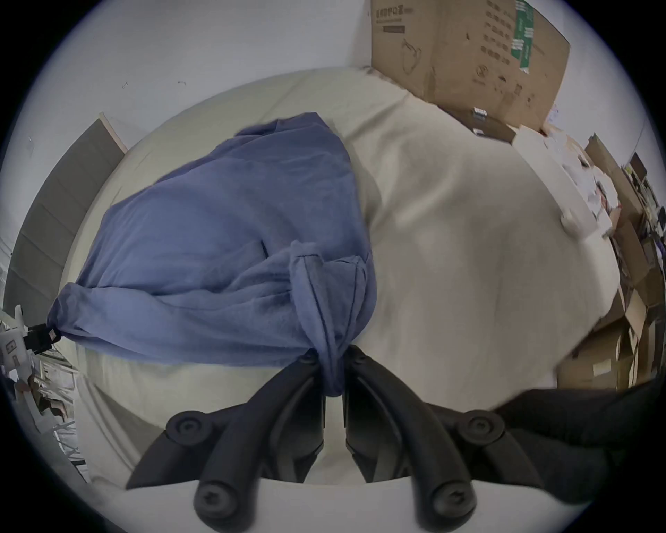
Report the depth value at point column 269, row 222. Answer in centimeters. 17.5 cm
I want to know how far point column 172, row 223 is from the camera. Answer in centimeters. 17.9 cm
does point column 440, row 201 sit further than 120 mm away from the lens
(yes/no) Yes
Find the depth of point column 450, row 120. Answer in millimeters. 303 mm
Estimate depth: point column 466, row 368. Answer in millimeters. 131 mm
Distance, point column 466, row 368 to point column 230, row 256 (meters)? 0.235 m
